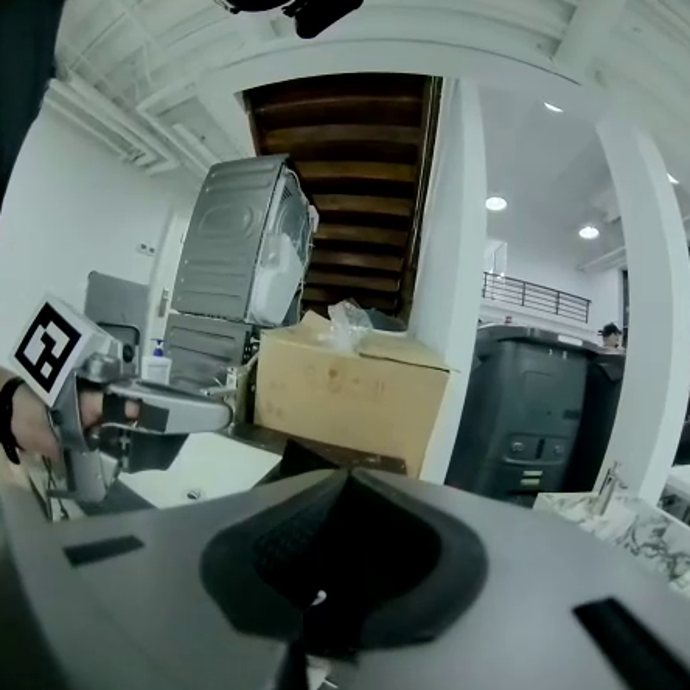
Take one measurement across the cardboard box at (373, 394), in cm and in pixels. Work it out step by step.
True span ≈ 50.5 cm
Edge pixels: (260, 357), (436, 415)
Span in the image = √((436 - 260)² + (415 - 357)²) = 185 px
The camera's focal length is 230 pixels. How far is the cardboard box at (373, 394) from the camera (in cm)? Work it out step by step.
Depth = focal length · true span / span in the image = 230 · 50.5 / 185 = 62.8 cm
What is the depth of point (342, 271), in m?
2.40
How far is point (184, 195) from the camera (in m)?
2.10
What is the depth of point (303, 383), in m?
0.62
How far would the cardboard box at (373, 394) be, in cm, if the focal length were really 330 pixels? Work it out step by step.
Depth = focal length · true span / span in the image = 330 · 50.5 / 185 = 90.1 cm
